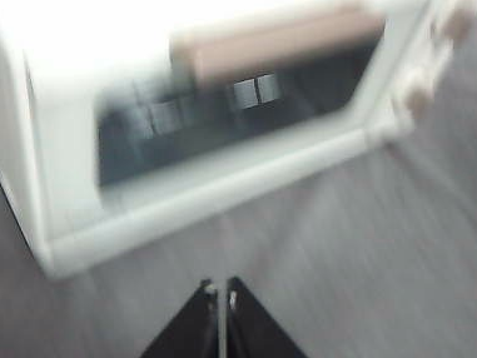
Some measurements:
Straight-line range from the fingertips to the beige handle: 191 mm.
